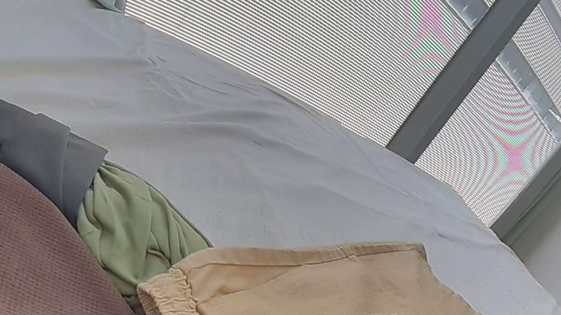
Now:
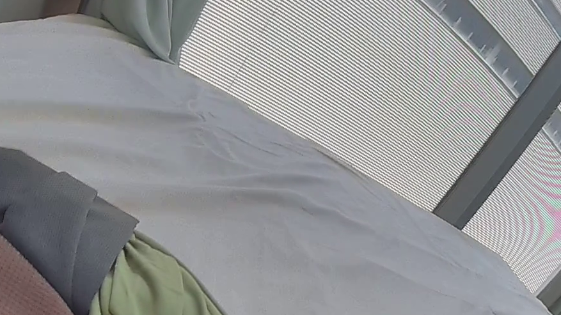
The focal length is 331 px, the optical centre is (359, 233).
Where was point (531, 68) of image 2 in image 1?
[488, 3]
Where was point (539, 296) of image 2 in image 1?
[492, 225]
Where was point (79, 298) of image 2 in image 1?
[68, 205]
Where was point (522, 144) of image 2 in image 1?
[474, 76]
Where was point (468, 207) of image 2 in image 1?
[421, 139]
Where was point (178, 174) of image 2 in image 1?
[135, 113]
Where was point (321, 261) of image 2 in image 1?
[271, 185]
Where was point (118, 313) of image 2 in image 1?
[100, 216]
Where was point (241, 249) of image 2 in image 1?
[197, 174]
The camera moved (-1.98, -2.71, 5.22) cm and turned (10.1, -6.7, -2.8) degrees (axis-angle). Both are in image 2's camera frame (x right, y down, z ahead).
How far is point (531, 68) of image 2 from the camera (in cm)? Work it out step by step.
In image 1: (488, 3)
Lens distortion: too large to triangulate
Depth by eye ≈ 132.9 cm
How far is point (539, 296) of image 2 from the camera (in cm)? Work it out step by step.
In image 1: (492, 225)
Lens distortion: too large to triangulate
Depth by eye ≈ 194.0 cm
